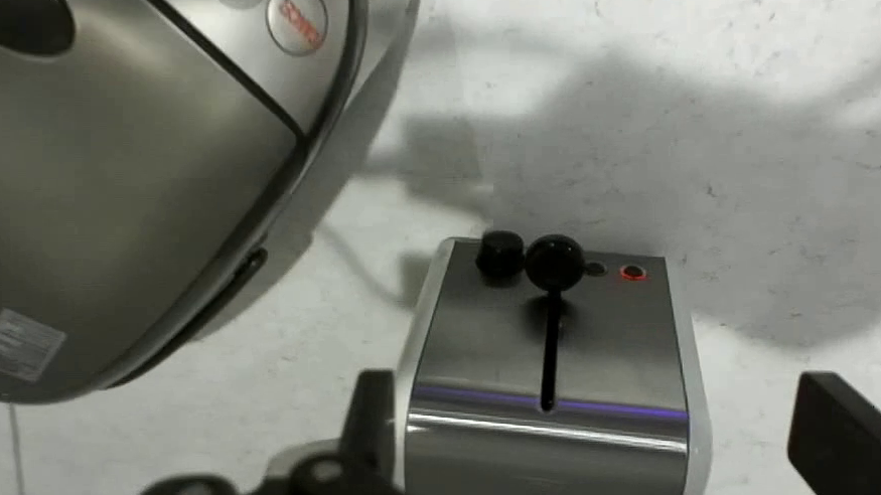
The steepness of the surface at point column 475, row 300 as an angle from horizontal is 88°.
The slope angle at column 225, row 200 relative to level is 36°.
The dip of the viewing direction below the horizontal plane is 59°.
